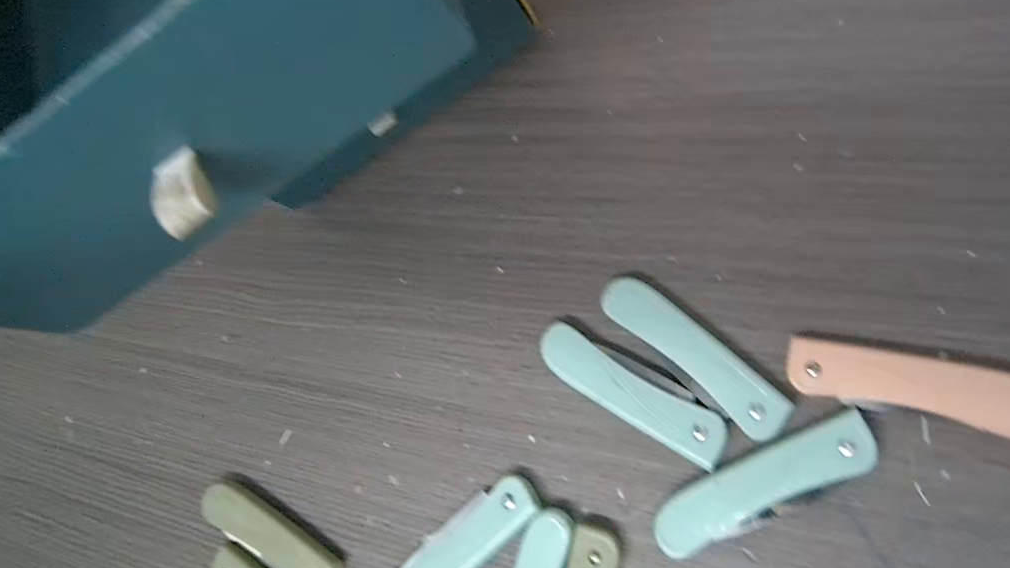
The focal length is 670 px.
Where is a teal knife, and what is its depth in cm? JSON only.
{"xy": [831, 453], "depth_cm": 27.2}
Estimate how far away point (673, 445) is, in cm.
29.6
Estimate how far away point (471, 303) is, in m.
0.363
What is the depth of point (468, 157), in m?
0.389
